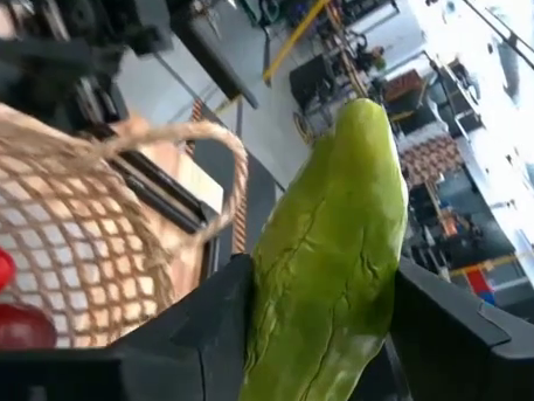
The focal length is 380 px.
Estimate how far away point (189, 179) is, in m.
0.770
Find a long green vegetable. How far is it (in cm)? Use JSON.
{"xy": [326, 255], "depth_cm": 8.7}
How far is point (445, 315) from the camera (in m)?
0.071
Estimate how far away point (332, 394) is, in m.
0.096
